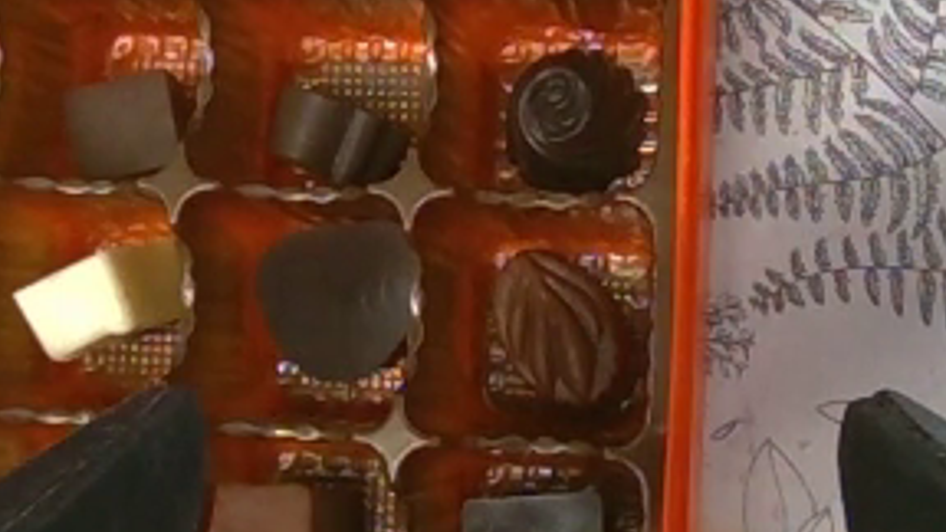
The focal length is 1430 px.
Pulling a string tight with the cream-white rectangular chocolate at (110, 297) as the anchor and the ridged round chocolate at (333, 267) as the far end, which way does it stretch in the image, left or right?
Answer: right
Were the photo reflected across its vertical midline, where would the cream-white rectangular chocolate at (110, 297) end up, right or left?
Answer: right
